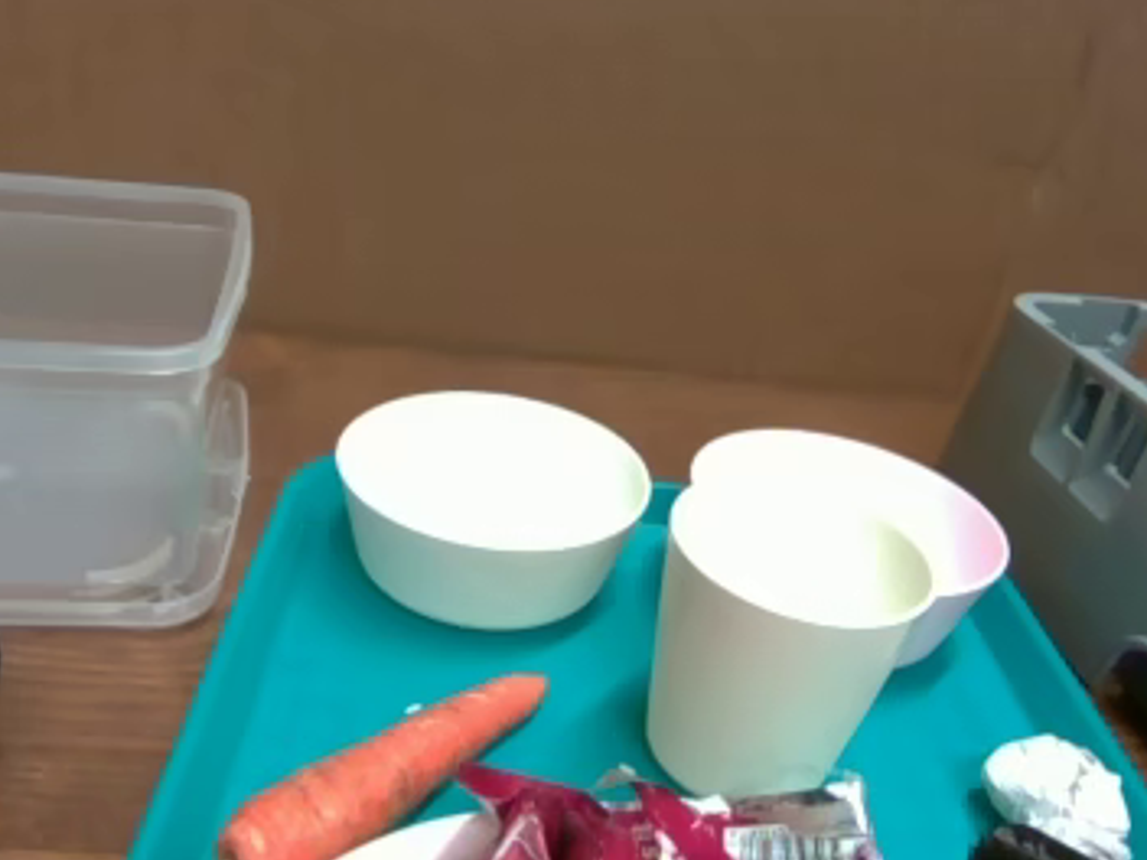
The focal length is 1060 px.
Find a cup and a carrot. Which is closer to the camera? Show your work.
Cup: at (796, 574), depth: about 33.7 cm
Carrot: at (369, 783), depth: about 28.6 cm
Depths: 28.6 < 33.7
Answer: carrot
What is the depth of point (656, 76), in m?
0.546
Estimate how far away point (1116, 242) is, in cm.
59.5
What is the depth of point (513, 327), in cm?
61.7
